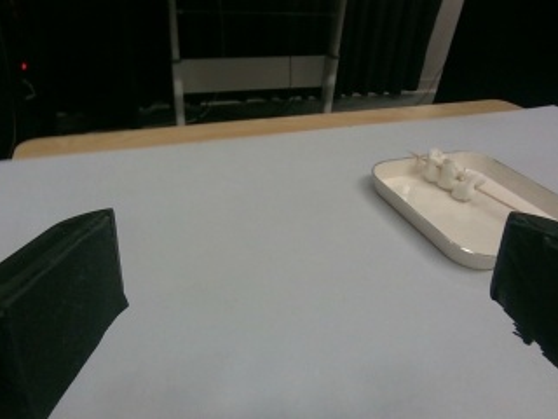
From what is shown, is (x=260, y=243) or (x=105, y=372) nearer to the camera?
(x=105, y=372)

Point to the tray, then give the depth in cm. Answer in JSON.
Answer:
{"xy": [457, 250], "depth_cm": 27.9}

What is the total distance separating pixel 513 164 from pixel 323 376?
0.373 metres

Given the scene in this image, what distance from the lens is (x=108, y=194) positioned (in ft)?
1.076

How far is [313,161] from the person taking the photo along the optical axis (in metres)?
0.411

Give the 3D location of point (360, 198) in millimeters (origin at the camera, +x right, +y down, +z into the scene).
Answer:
(76, -11, 358)

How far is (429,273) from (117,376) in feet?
0.708

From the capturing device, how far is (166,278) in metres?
0.253

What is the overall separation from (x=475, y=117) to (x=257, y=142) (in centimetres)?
34.6

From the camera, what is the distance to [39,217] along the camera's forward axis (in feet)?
0.966

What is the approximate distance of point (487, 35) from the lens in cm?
125.5

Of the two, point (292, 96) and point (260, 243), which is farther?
point (292, 96)

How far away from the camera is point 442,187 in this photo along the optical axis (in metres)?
0.379

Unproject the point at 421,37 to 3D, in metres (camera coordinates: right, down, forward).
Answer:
(0.853, -1.033, 2.287)

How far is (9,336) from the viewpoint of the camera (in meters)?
0.056

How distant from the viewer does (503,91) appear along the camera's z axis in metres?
1.190

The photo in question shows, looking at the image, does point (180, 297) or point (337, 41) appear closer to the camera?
point (180, 297)

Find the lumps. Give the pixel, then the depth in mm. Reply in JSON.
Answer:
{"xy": [449, 173], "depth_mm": 368}

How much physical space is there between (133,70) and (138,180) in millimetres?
1361
